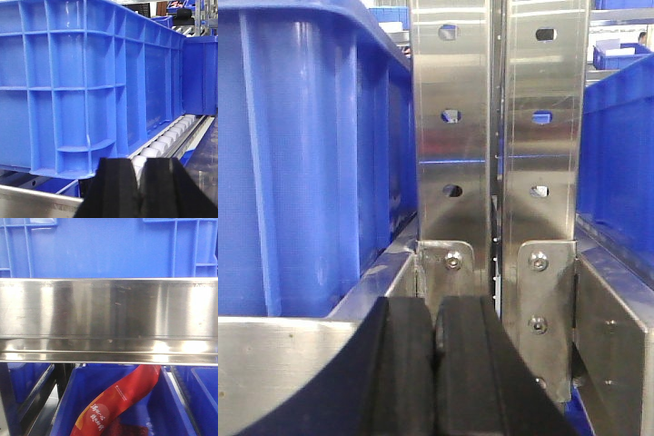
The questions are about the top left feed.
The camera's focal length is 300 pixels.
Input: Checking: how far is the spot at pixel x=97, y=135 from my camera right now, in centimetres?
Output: 29.4 centimetres.
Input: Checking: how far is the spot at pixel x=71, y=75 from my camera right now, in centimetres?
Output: 27.6 centimetres.
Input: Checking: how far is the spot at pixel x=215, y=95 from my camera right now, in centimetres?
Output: 64.2 centimetres.
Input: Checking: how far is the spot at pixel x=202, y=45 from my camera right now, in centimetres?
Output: 61.4 centimetres.
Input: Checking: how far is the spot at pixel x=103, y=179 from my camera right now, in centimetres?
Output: 9.7 centimetres.
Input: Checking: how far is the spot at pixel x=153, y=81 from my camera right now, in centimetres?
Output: 44.4 centimetres.
